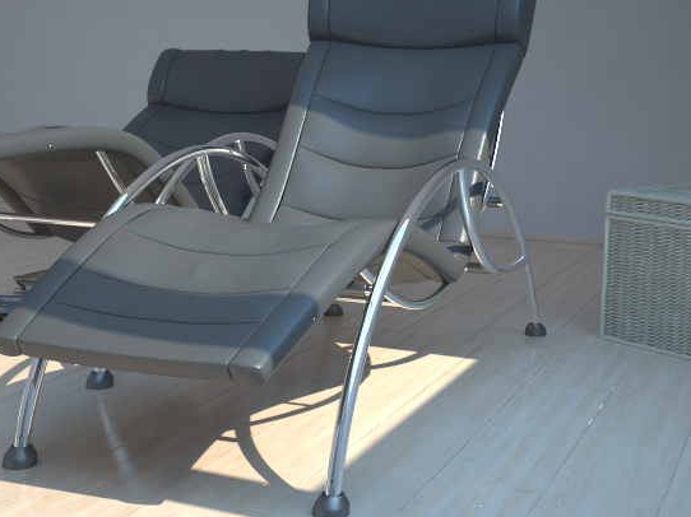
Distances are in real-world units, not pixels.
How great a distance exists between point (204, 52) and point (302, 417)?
2.16m

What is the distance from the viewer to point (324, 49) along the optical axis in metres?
3.69

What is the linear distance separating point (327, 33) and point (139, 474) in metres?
1.72

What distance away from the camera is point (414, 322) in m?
4.03

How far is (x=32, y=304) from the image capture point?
95.1 inches

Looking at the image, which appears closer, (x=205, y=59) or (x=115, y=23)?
(x=205, y=59)

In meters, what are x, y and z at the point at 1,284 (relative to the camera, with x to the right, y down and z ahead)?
(-1.38, 0.11, 4.67)

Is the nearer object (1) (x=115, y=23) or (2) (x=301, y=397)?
(2) (x=301, y=397)

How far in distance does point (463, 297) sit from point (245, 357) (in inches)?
95.7

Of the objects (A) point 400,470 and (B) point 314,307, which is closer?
(B) point 314,307

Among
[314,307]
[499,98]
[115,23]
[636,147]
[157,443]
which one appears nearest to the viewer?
[314,307]

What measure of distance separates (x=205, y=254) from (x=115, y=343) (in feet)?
1.23

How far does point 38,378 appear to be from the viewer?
261cm

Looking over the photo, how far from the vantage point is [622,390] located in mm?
3184

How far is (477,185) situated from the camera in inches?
127

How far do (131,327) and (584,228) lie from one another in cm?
396

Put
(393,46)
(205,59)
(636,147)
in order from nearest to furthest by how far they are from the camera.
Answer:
(393,46), (205,59), (636,147)

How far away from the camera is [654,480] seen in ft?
8.12

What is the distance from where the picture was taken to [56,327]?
7.70ft

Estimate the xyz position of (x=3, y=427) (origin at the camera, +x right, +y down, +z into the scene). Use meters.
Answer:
(-0.84, 0.42, 2.86)

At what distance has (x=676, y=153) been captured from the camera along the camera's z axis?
18.5 feet

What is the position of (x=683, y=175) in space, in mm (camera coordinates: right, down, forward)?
(1719, -425, 5639)

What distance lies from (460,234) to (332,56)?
87 cm
